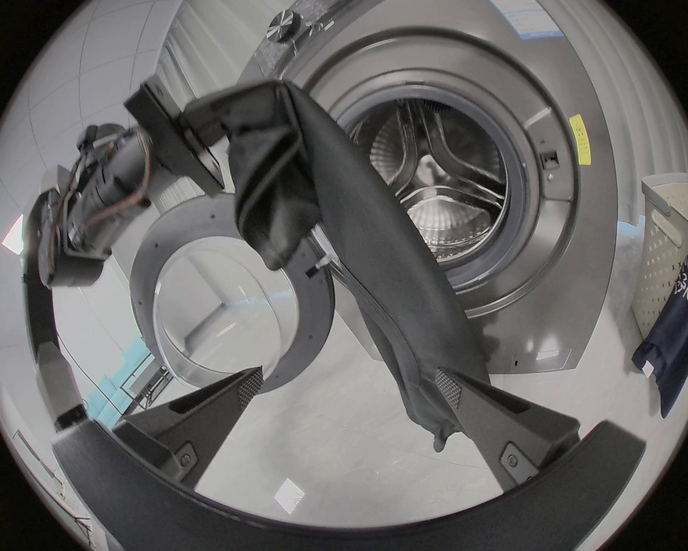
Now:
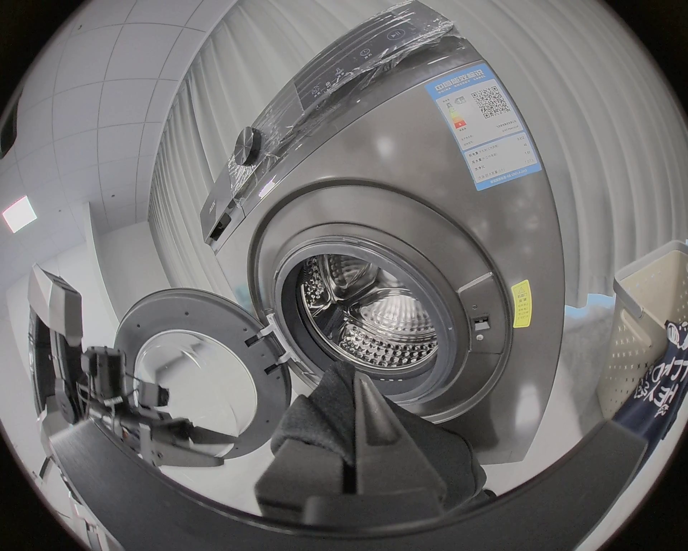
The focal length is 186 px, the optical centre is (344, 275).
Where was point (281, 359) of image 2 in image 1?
[322, 261]
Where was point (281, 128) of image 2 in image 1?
[325, 2]
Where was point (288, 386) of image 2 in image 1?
[332, 293]
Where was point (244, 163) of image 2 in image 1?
[280, 40]
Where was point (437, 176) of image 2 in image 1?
[487, 26]
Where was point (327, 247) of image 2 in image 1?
[385, 93]
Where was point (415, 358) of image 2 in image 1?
[469, 247]
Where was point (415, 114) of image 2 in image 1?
out of view
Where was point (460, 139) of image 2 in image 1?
out of view
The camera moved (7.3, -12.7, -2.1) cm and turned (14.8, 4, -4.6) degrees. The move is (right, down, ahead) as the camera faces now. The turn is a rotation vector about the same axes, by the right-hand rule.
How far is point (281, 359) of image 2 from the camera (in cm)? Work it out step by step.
Match in image 1: (322, 261)
Lens distortion: too large to triangulate
Depth by eye ≈ 38.4 cm
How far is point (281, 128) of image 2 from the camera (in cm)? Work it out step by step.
Match in image 1: (325, 2)
Lens distortion: too large to triangulate
Depth by eye ≈ 18.7 cm
